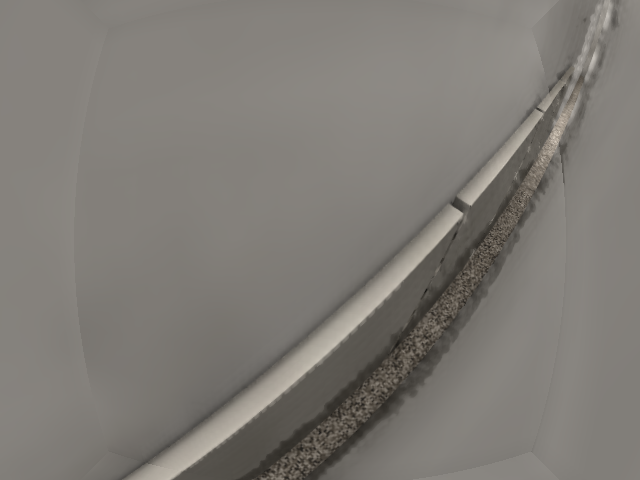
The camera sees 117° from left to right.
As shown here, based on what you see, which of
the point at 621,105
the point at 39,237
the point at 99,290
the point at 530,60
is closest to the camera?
the point at 39,237

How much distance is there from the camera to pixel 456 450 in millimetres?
86

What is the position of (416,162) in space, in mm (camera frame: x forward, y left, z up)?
(225, -73, 59)

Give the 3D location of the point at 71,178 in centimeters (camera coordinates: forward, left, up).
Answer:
(6.3, 6.6, 1.6)

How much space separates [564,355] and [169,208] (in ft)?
0.425

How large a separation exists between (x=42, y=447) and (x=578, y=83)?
7.060 metres

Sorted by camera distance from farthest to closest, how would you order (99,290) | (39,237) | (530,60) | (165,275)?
(530,60), (165,275), (99,290), (39,237)

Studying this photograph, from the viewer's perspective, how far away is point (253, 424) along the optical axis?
0.801 feet

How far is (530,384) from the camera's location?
7.4 cm

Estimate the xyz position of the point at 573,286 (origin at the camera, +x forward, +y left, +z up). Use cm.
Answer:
(9.2, -9.8, -1.8)

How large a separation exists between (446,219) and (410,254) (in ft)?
0.258

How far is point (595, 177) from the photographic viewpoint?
5.75 inches

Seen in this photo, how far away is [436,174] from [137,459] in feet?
1.199

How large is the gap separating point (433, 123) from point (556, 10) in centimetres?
45.7

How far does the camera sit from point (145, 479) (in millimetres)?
183

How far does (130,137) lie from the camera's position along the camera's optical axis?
71mm

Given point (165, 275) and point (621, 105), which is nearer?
point (165, 275)

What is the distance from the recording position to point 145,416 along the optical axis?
15.4 cm

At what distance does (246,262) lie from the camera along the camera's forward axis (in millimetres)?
145

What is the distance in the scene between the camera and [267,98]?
9.8 cm

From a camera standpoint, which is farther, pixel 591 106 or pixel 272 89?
pixel 591 106

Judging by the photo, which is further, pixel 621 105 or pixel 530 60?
pixel 530 60

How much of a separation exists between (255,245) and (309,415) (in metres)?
0.440
